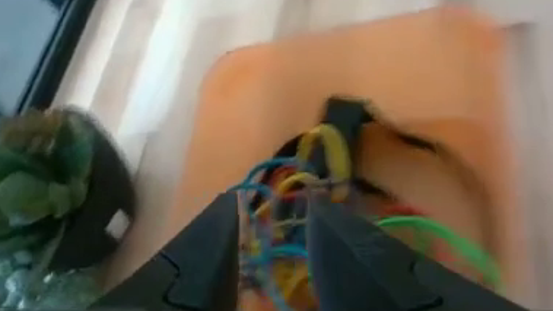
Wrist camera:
lateral delta fingertips to the small spiky green plant
In m, please.
Answer: 0.110 to the left
What horizontal-and-vertical displacement aligns the gripper with the orange bin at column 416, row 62 (m)?
Answer: 0.068 to the right, 0.015 up
Compute the distance along the gripper's forward axis from the finger tips to the small spiky green plant. In m, please. Number only.
Answer: 0.105
Would the orange bin remain out ahead of the end effector after it moves 0.2 m forward?
Answer: Nope
